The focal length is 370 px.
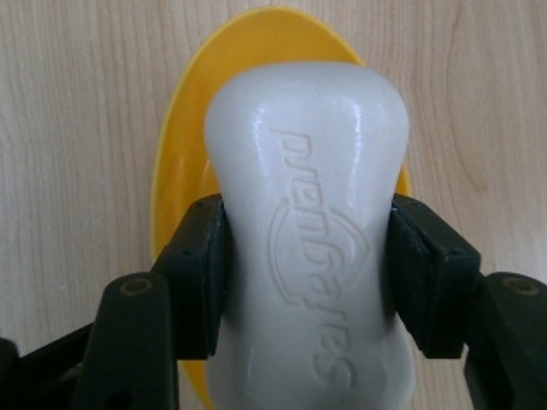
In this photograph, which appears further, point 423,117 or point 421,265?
point 423,117

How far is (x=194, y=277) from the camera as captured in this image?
0.066 metres

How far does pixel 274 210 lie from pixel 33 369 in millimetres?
48

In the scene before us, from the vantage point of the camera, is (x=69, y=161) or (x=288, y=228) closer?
(x=288, y=228)

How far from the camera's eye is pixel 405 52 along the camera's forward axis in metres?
0.179

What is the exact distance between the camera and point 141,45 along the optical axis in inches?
6.16

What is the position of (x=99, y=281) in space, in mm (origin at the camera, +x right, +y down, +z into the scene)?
(-69, 30, 148)

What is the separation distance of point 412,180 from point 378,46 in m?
0.066

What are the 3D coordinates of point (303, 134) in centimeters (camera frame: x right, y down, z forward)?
(0.6, -1.3, 6.9)

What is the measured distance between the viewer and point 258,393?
67 mm

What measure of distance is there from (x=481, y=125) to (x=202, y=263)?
17.2 cm

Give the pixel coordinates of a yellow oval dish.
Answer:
(173, 180)

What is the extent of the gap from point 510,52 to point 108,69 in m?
0.195

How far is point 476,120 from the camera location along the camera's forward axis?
18.3cm

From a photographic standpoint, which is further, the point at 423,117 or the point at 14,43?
the point at 423,117

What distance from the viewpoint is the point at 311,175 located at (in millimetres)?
69

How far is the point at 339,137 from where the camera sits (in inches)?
2.74

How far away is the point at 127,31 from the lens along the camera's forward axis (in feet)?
0.512
